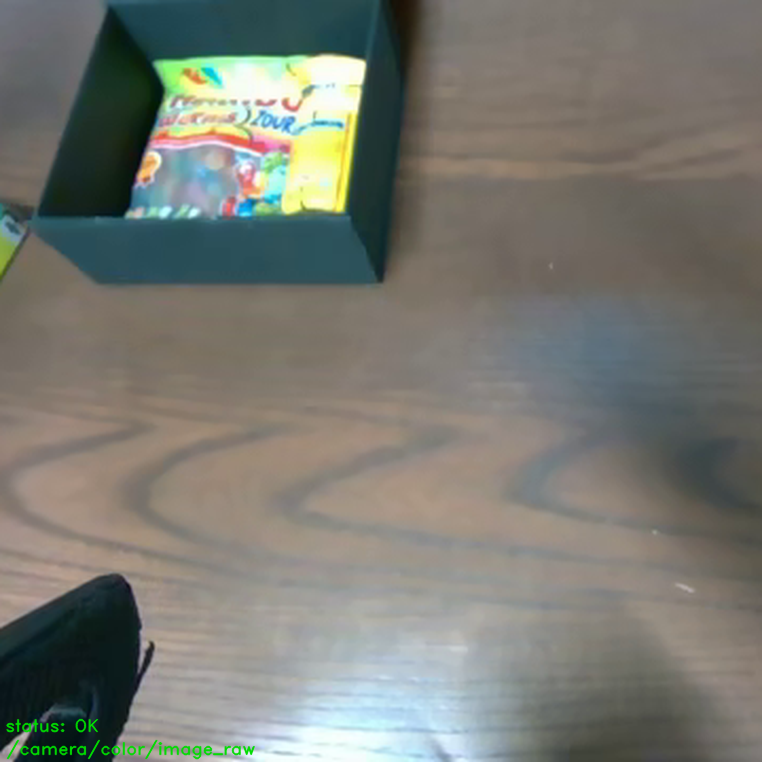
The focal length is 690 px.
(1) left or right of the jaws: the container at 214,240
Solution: left
